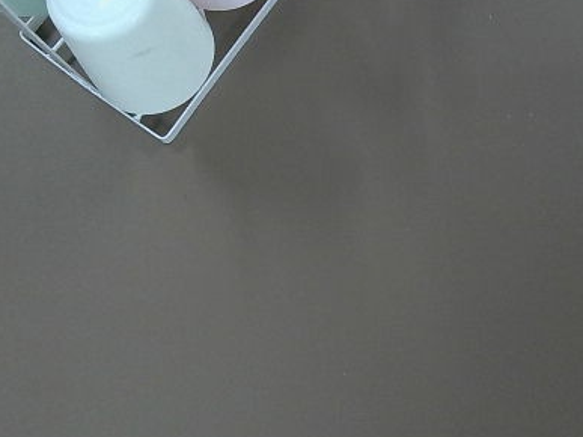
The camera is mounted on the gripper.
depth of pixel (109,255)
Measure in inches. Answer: 19 inches.
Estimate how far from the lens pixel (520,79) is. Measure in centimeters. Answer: 48 centimeters.
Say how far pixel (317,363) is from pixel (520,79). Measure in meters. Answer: 0.24 meters.
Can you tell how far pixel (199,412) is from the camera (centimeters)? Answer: 47 centimeters.
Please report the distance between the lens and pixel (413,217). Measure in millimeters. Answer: 476 millimeters.
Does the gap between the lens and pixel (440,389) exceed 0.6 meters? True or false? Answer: False.
